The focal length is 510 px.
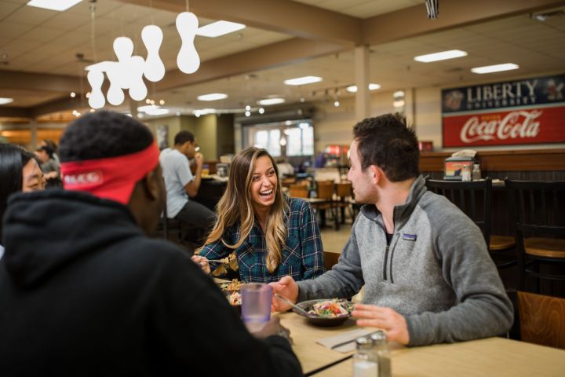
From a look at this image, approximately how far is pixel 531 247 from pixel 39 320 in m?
3.61

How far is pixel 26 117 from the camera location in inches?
653

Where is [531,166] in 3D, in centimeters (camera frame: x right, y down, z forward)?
(231, -21, 470)

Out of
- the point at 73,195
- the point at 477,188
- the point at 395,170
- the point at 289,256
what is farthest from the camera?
the point at 477,188

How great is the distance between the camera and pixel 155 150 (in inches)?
40.9

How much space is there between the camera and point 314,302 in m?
1.75

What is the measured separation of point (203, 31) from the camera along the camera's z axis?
7.82 meters

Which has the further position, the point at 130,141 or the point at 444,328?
the point at 444,328

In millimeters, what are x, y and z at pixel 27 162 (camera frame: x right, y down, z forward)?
(-1181, -118, 2346)

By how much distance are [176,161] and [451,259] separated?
4477mm

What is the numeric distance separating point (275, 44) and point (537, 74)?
7.03 m

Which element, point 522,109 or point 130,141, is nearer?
point 130,141

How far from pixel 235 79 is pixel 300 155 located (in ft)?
22.5

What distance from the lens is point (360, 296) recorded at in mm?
3588

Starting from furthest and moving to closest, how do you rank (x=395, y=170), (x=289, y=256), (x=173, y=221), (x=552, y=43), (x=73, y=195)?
(x=552, y=43)
(x=173, y=221)
(x=289, y=256)
(x=395, y=170)
(x=73, y=195)

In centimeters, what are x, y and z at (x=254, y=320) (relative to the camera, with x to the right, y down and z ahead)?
(-8, 38, 147)

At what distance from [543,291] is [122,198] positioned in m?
4.23

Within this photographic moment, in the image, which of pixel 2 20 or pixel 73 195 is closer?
pixel 73 195

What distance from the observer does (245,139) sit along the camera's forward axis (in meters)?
20.5

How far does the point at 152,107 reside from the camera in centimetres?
1383

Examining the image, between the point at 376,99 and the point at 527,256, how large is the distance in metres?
12.6

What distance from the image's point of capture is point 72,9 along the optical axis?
21.9 feet

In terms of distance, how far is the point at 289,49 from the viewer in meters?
8.88
